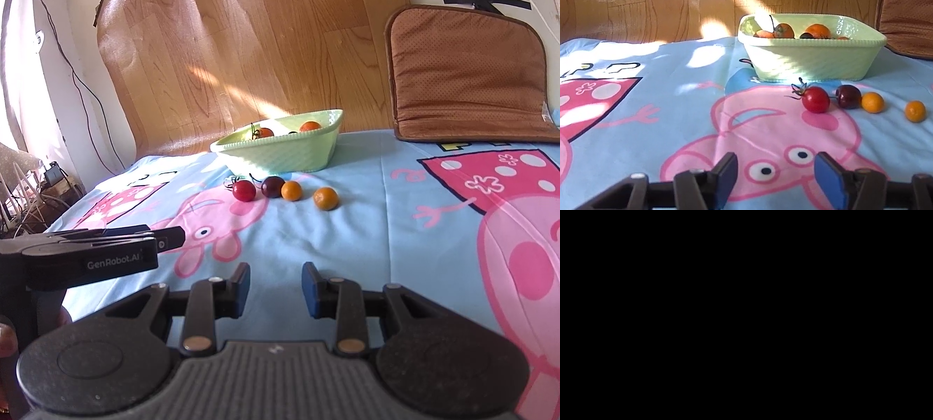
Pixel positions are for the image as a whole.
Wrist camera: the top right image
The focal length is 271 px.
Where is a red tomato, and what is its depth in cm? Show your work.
Position in the image: (815, 99)
Edges: (801, 96), (830, 103)
Size in pixels = sqrt((830 - 801)^2 + (103 - 96)^2) = 30 px
Actual size: about 2.7 cm
Depth = focal length * actual size / size in pixels = 271 * 2.7 / 30 = 24.4 cm
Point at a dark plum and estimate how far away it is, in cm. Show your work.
Position in the image: (848, 96)
Edges: (835, 97), (861, 97)
Size in pixels = 861 - 835 = 26 px
Actual size: about 2.5 cm
Depth = focal length * actual size / size in pixels = 271 * 2.5 / 26 = 26.1 cm
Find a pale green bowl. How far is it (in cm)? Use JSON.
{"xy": [812, 61], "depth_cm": 28.4}
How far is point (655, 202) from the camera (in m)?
0.08
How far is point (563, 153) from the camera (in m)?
0.18
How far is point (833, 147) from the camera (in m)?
0.20
